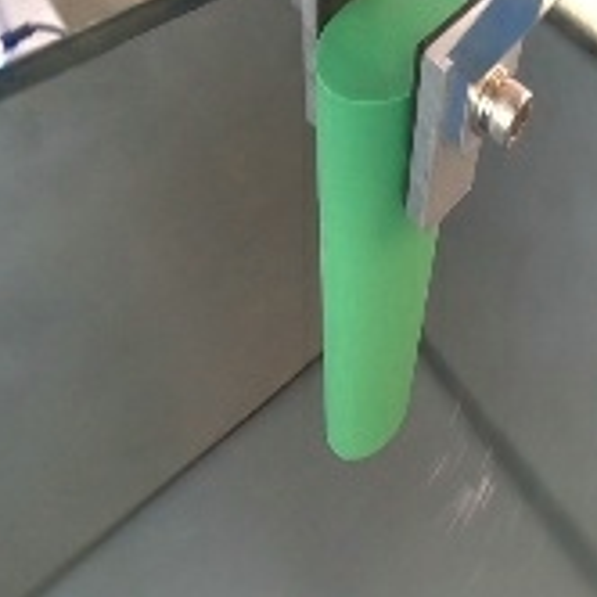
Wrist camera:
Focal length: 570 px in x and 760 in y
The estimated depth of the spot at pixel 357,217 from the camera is 5.6 in.
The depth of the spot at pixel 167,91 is 14.7 in.
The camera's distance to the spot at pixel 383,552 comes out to 14.9 in.
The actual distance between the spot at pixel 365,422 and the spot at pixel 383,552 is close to 7.3 in.
